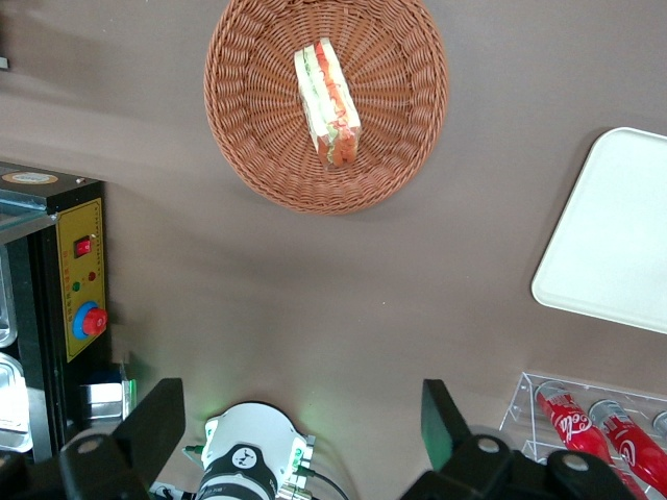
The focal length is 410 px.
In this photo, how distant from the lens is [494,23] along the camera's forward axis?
490mm

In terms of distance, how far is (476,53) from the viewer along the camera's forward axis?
50.3 centimetres

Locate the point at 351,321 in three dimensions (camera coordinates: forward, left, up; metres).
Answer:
(0.655, -0.025, -0.107)

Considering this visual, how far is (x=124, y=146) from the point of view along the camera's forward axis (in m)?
0.578

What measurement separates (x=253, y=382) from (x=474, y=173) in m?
0.503

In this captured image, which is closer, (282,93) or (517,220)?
(282,93)

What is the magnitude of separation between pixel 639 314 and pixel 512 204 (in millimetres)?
272

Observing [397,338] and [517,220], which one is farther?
[397,338]

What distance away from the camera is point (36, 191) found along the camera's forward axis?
0.498 meters

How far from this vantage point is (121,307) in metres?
0.677

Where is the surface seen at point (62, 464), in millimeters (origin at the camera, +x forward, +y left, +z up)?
(99, 67, -51)

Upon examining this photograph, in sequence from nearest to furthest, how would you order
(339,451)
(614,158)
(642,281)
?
(614,158), (642,281), (339,451)

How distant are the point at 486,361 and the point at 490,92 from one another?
1.365 feet

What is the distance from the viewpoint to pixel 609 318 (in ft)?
2.023

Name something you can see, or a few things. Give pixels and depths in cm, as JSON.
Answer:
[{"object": "round reddish-brown basket", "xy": [240, 134], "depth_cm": 53.0}, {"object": "sandwich", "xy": [326, 103], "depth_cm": 43.4}, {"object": "cream tray", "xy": [621, 241], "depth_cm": 57.3}]

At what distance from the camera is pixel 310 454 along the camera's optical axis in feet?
2.481

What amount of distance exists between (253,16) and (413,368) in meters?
0.563

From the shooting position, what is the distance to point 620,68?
1.632 feet
